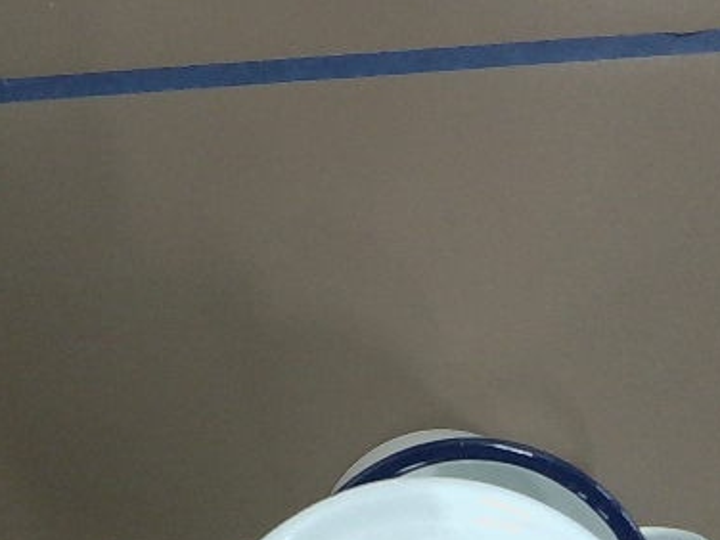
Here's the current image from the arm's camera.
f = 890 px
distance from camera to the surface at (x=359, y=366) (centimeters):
35
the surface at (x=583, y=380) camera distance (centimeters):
35
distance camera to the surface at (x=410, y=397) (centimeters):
35
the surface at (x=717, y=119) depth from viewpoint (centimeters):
36
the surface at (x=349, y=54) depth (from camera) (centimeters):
36
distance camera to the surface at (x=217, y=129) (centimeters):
36
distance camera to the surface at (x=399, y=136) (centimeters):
36
